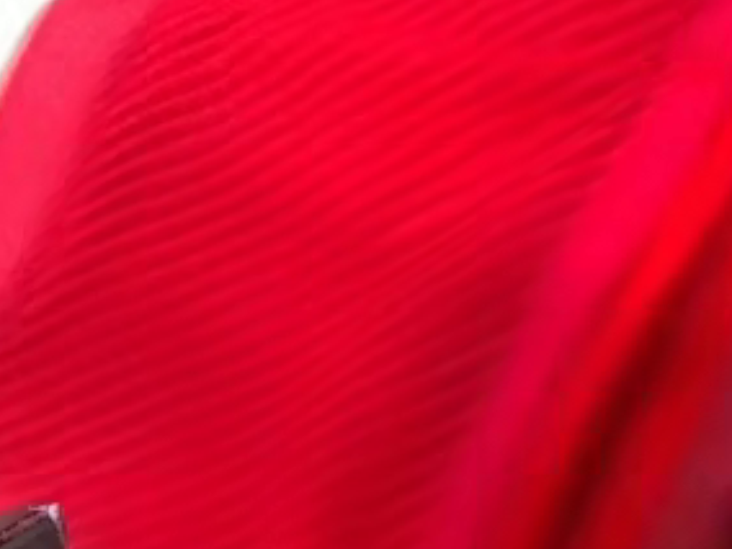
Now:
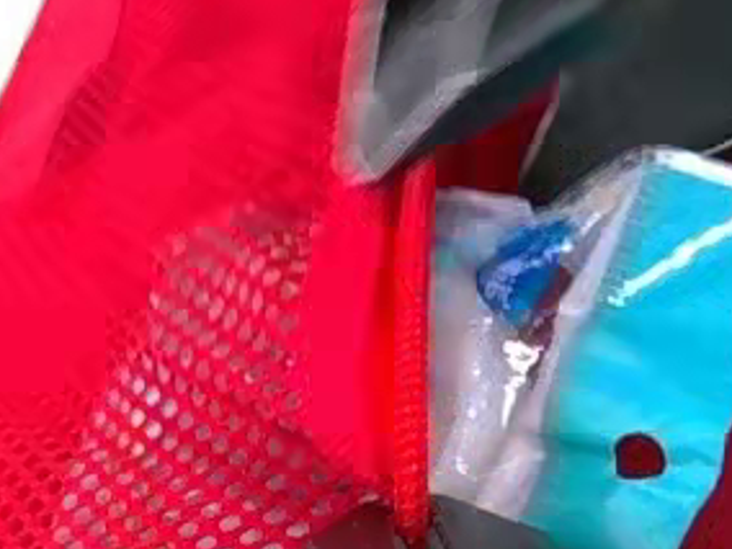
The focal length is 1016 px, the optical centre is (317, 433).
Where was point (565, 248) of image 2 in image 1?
out of view
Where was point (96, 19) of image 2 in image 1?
out of view
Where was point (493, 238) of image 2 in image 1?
out of view
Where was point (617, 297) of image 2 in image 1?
out of view
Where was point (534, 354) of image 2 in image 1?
out of view
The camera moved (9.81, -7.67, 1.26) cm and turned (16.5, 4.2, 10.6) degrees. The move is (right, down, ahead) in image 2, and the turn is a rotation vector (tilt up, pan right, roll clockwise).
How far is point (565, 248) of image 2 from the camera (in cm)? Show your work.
In image 1: out of view, so can't triangulate
Depth by eye ≈ 10.8 cm
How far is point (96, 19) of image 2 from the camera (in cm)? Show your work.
In image 1: out of view, so can't triangulate
Depth by eye ≈ 22.3 cm
